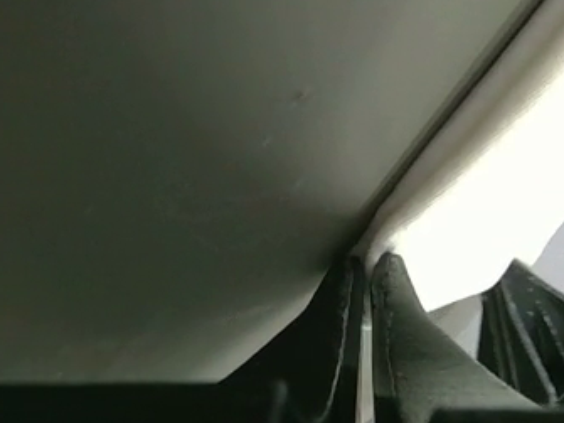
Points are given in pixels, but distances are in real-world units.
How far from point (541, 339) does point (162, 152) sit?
32.4cm

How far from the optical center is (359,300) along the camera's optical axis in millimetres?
117

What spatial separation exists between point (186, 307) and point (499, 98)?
8.4 centimetres

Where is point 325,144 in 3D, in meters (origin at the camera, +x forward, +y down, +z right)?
(0.100, -0.010, 0.007)

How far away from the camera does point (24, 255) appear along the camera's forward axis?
0.214 ft

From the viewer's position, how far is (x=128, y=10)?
2.11 inches

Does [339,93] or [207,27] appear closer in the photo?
[207,27]

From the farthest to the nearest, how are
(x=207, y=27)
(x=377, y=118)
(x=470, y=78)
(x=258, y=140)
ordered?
1. (x=470, y=78)
2. (x=377, y=118)
3. (x=258, y=140)
4. (x=207, y=27)

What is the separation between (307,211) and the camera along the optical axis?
11.4 cm

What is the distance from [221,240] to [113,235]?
0.023m

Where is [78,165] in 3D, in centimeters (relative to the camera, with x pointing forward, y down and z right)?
(6.3, -0.4, -1.9)

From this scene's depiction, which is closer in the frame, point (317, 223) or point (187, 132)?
point (187, 132)

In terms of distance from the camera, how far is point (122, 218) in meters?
0.074

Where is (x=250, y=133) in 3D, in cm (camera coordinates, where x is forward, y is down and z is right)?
(8.2, -1.0, -0.4)

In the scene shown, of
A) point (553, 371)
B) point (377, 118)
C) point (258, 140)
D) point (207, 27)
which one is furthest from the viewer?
point (553, 371)

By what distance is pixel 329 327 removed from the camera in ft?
0.323

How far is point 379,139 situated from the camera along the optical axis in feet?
0.384

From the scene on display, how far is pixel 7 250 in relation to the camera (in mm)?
63

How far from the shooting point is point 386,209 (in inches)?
5.85

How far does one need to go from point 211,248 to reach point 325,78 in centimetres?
2.9

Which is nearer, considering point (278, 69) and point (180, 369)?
point (278, 69)

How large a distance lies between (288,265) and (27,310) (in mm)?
60
